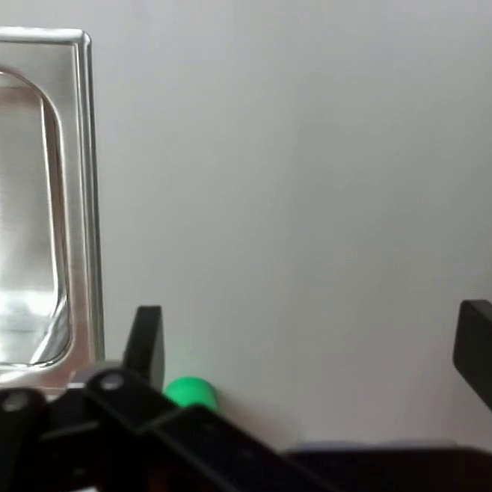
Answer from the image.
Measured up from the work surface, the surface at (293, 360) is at 0.0 centimetres.
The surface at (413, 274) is 0.0 centimetres above the work surface.
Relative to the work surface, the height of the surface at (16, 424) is 40.5 centimetres.
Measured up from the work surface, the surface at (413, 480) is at 41.8 centimetres.
